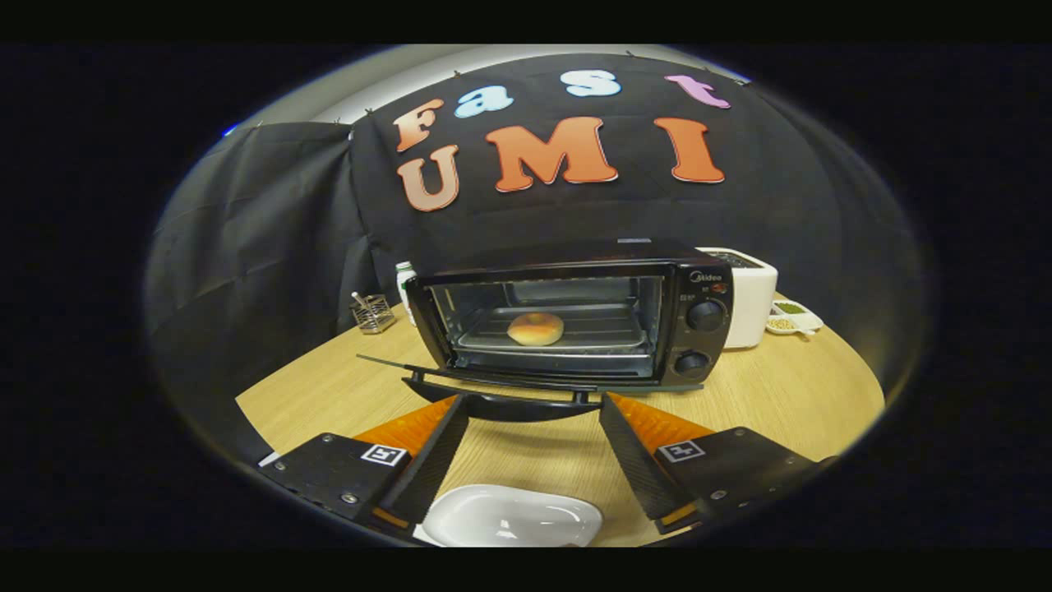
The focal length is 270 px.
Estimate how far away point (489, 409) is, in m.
0.166
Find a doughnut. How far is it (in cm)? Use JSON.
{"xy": [535, 330], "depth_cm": 32.8}
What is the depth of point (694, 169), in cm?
54.5
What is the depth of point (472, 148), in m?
0.701
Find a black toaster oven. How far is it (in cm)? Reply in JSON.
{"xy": [644, 354], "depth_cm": 27.4}
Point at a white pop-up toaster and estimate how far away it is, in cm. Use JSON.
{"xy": [754, 274], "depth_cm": 27.8}
